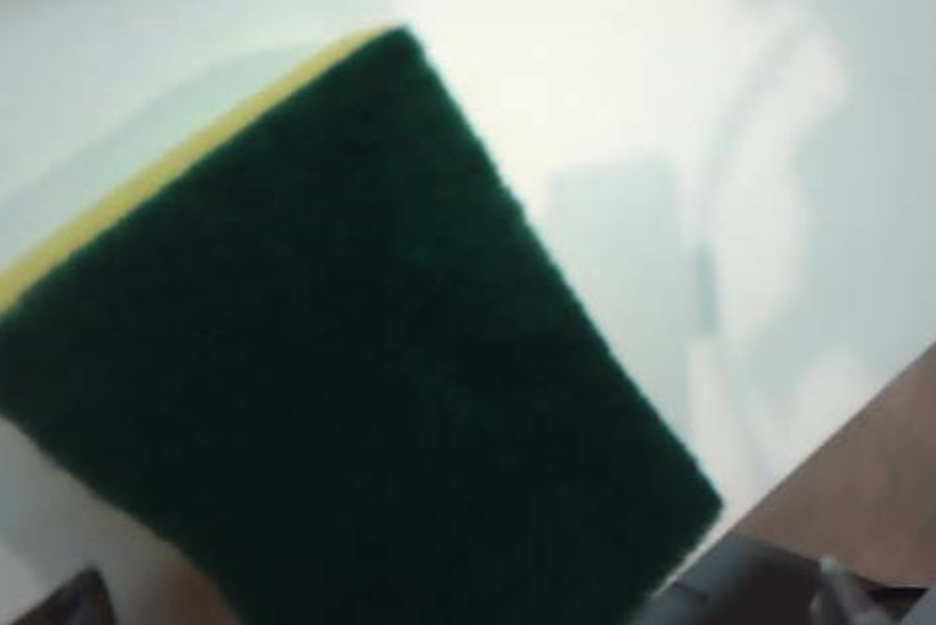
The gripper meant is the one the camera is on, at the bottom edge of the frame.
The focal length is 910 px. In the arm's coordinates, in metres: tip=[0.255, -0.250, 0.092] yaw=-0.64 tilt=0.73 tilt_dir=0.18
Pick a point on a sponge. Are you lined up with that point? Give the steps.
Sponge: at (312, 348)
Spot straight below the gripper: (338, 509)
Error right in the image: about -0.006 m
Error up in the image: about 0.023 m
Image right, in the arm's axes = (cos(yaw), sin(yaw)) = (cos(-0.64), sin(-0.64)) = (0.802, -0.597)
Image up, in the arm's axes = (-sin(yaw), cos(yaw)) = (0.597, 0.802)
Move = error right * image right + error up * image up = -0.006 * (0.802, -0.597) + 0.023 * (0.597, 0.802) = (0.009, 0.022) m
New position = tip + move = (0.255, -0.250) + (0.009, 0.022) = (0.264, -0.228) m
Distance to move = sqrt(0.009^2 + 0.022^2) = 0.024 m
Lined up (within 0.02 m)? 0.024 >= 0.02, so no
